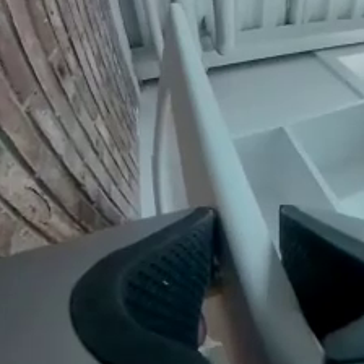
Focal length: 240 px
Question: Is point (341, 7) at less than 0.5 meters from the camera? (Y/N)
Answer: N

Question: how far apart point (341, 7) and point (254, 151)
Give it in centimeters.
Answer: 148.3

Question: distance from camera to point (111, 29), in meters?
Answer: 0.766

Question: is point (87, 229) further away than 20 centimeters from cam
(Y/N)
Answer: Y

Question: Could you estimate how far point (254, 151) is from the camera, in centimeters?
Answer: 53.1

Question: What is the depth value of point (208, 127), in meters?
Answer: 0.136

